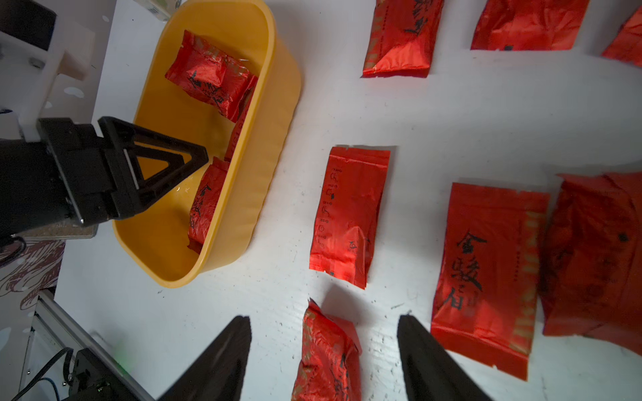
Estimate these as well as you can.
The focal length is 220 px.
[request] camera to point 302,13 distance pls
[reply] 24.4 cm
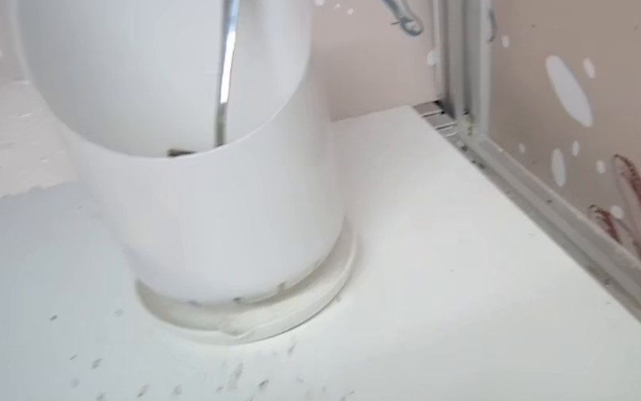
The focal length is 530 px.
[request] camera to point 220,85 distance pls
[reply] 30.9 cm
